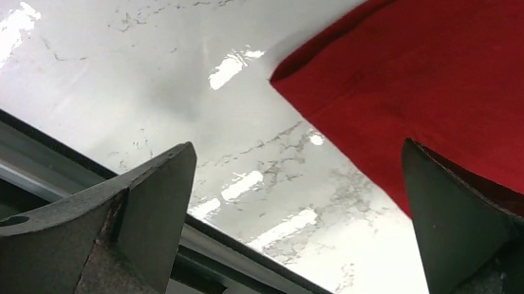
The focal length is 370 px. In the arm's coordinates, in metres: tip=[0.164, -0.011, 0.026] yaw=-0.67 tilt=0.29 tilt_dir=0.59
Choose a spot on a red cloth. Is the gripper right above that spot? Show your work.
Red cloth: at (470, 61)
Spot straight below the gripper: (291, 120)
Offset right in the image: about 0.074 m
Offset up in the image: about 0.028 m
Image right, in the arm's axes = (cos(yaw), sin(yaw)) = (cos(-0.67), sin(-0.67)) = (0.784, -0.621)
Image up, in the arm's axes = (-sin(yaw), cos(yaw)) = (0.621, 0.784)
Move = offset right * image right + offset up * image up = 0.074 * (0.784, -0.621) + 0.028 * (0.621, 0.784) = (0.075, -0.024) m
Target = tip + move = (0.164, -0.011) + (0.075, -0.024) = (0.239, -0.035) m
Distance to move = sqrt(0.075^2 + (-0.024)^2) = 0.079 m
Lined up (within 0.02 m)? 0.079 >= 0.02, so no
